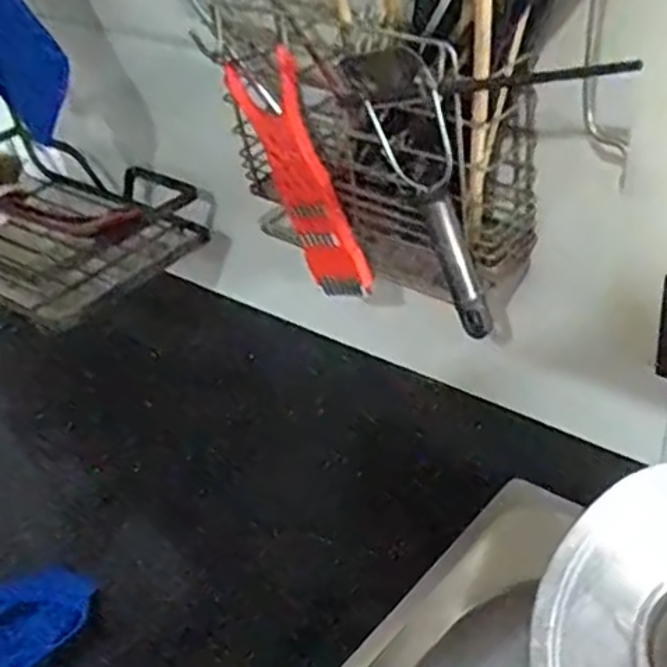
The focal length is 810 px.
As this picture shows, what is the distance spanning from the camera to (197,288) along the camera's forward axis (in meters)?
0.770

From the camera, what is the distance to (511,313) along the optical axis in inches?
22.38

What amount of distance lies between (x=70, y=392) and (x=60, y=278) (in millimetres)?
132

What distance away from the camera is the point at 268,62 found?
0.488 meters

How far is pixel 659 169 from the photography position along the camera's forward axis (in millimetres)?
394

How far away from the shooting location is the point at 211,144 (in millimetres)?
794

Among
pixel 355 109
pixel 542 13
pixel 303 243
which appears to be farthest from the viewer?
pixel 303 243

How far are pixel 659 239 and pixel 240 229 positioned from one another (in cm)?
42.4

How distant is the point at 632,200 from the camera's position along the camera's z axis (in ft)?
1.351

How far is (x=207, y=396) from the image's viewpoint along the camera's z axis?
0.828 m

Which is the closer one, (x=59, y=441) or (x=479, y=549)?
(x=479, y=549)

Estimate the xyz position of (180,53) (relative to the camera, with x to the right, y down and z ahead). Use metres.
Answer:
(-0.124, -0.232, 0.776)

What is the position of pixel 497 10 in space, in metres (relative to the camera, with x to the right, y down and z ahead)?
(0.080, -0.149, 0.406)

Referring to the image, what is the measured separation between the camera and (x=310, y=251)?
0.568 metres

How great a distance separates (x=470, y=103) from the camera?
17.44 inches

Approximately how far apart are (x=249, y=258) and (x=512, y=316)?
28.1cm

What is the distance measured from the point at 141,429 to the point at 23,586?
29.5cm

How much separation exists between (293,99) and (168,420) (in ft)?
1.372

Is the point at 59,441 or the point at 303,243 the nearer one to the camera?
the point at 303,243

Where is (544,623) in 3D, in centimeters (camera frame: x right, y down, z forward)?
(9.7, 13.3, 34.7)

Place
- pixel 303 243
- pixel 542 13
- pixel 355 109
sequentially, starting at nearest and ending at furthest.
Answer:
1. pixel 542 13
2. pixel 355 109
3. pixel 303 243

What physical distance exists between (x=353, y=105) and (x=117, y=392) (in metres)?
0.413
